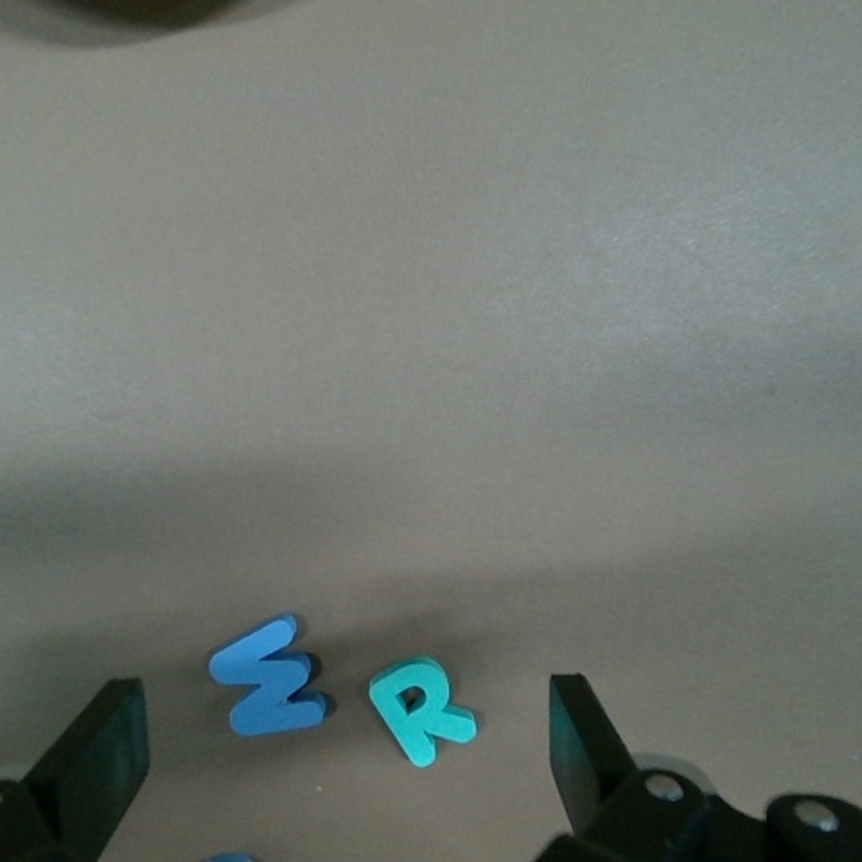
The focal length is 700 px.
Relative to the TCP, is the small blue foam letter at [424, 719] off to the right? Answer yes or no.
yes

How far above or below the gripper's pointing line is the small blue foam letter at [424, 719] in the wrist camera image in inches?
1.8 down

What's the along-axis gap between the gripper tips and the small blue foam letter at [424, 719] in inches? Leave out the unit.
2.6

